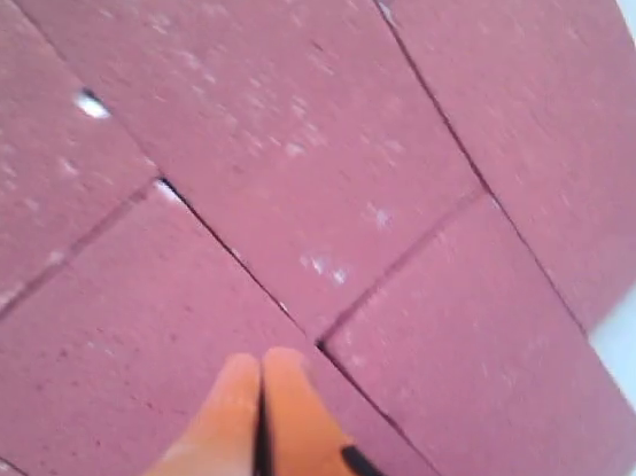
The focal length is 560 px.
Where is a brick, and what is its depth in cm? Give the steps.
Pixel: (466, 348)
Opposite edges: (426, 456), (575, 324)
Size in pixels = √((575 - 426)² + (456 - 324)²) = 199 px
Actual size ≈ 11.4 cm
Distance = focal length · actual size / size in pixels = 560 · 11.4 / 199 = 32.1 cm
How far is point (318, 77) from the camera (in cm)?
24.1
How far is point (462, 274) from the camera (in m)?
0.288
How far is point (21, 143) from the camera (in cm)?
20.4
